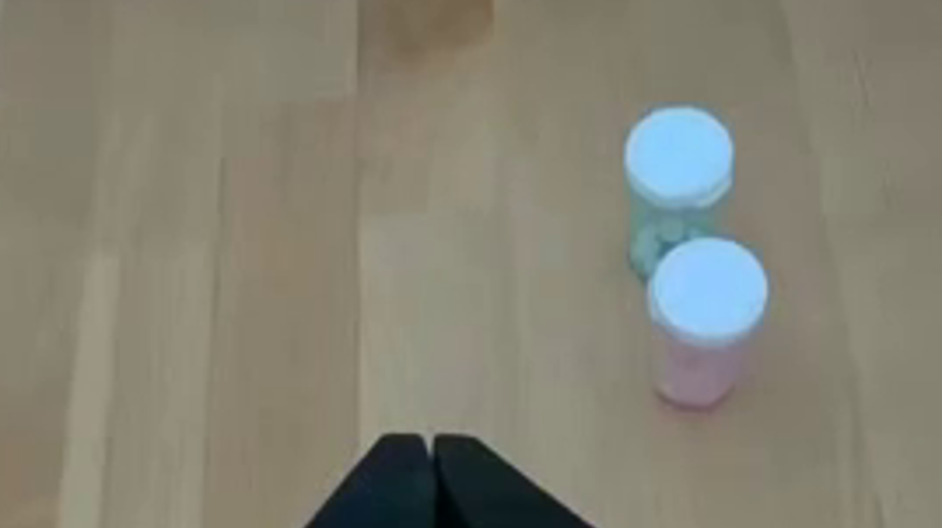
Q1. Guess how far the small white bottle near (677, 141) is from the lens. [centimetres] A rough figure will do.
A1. The depth is 29 centimetres.

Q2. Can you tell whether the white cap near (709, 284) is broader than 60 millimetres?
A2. No

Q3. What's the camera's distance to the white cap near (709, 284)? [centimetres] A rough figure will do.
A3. That's 27 centimetres.

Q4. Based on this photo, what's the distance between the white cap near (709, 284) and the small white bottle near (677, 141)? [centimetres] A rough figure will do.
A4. About 4 centimetres.

